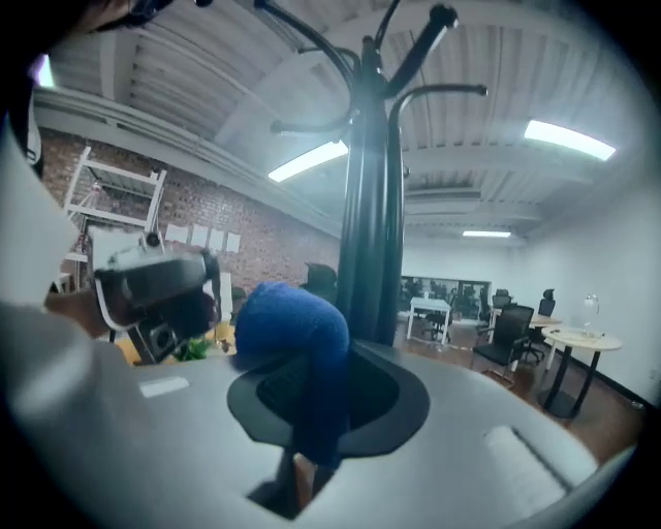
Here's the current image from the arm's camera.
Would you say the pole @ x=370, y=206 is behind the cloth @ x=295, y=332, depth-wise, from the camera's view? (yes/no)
yes
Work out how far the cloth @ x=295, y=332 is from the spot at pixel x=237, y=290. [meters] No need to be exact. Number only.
2.8
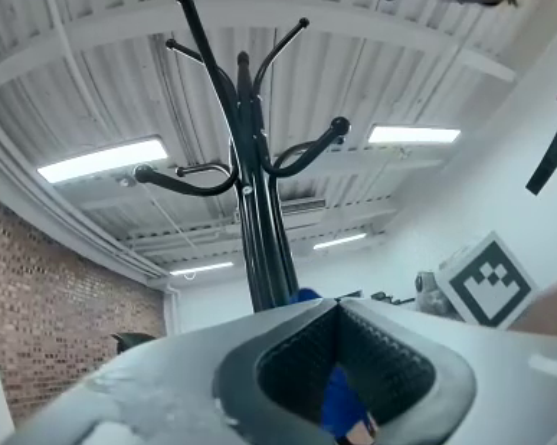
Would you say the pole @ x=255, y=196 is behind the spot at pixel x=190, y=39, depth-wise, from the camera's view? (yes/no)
no
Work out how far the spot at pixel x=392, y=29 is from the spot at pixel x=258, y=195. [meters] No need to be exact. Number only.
1.8
